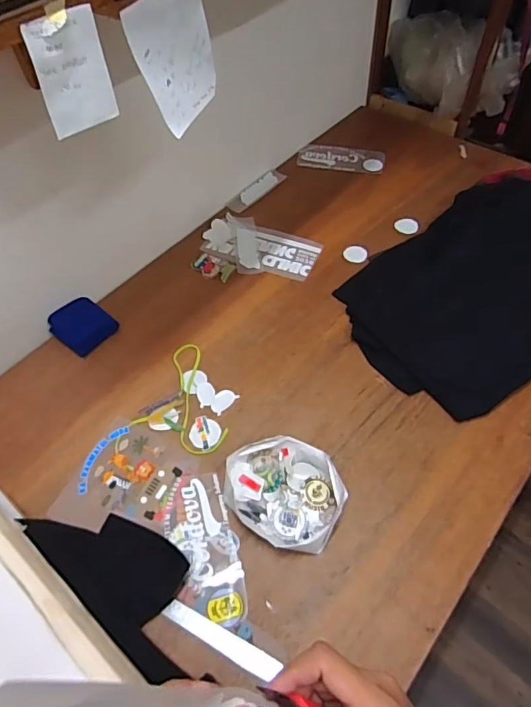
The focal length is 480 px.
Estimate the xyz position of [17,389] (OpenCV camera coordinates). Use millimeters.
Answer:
(-509, 74, 965)

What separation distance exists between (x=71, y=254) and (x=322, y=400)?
24.11 inches

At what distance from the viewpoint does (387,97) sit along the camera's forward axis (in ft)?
5.019

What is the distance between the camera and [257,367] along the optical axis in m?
0.977

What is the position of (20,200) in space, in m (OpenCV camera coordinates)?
(-0.463, -0.289, 0.878)

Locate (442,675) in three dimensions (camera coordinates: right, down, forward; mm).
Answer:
(470, 857, 1326)

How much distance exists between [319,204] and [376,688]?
1160mm

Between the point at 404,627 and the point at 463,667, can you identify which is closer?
the point at 404,627

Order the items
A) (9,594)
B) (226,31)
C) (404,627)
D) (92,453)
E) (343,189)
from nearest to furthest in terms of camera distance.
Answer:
(9,594)
(404,627)
(92,453)
(226,31)
(343,189)

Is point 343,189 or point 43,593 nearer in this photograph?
point 43,593

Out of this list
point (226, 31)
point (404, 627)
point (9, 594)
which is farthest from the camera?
point (226, 31)

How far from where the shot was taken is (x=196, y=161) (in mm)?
1134

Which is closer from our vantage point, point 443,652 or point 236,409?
point 236,409

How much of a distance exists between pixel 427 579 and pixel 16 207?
95.5 centimetres

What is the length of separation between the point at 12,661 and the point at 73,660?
7.3 centimetres

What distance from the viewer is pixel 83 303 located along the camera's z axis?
41.75 inches

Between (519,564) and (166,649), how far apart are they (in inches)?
47.14

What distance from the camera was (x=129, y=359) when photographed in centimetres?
100.0

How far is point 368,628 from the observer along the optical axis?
2.361 ft

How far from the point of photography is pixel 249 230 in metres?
1.215

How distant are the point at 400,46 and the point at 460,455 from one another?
1265 millimetres

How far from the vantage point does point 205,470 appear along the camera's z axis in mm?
855

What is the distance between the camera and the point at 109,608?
0.685m
